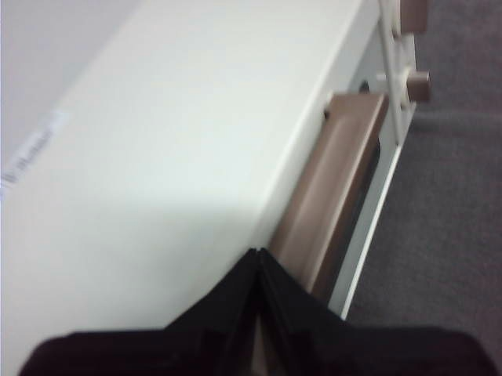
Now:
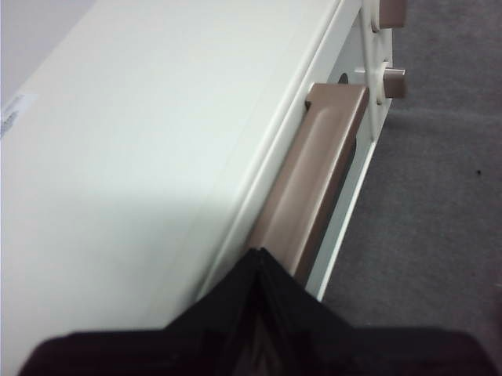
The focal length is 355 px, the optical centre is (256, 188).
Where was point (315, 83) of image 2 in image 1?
[334, 93]
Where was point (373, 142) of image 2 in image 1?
[398, 147]
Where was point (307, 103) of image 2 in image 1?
[326, 113]
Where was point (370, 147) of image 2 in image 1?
[395, 152]
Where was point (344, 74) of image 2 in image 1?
[365, 82]
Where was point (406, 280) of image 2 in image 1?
[437, 286]
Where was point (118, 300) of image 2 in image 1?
[153, 306]
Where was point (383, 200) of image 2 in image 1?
[411, 205]
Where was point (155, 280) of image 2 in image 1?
[187, 286]
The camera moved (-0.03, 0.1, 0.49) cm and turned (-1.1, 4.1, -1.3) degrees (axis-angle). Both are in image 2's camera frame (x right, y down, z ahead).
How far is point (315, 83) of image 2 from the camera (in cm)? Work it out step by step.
In image 1: (334, 93)
Lens distortion: small
Without the rotation = (334, 93) rotated by (1.1, -4.1, 1.3) degrees = (310, 88)
Shift in x = 310 − 315 = -5 px, too small to triangulate
Depth by eye ≈ 17.4 cm
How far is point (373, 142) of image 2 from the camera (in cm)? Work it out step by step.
In image 1: (398, 147)
Lens distortion: small
Without the rotation = (398, 147) rotated by (1.1, -4.1, 1.3) degrees = (371, 144)
Shift in x = 371 − 373 = -2 px, too small to triangulate
Depth by eye ≈ 33.2 cm
